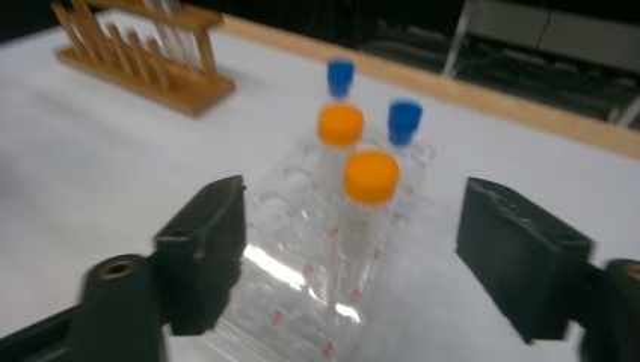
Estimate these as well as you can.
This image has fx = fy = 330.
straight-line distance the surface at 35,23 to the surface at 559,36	1727 millimetres.
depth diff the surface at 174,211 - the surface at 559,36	-1049 millimetres.
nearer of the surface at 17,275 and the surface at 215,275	The surface at 215,275.
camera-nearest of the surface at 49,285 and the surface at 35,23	The surface at 49,285.
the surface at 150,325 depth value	50 millimetres.
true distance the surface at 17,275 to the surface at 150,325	246 millimetres.
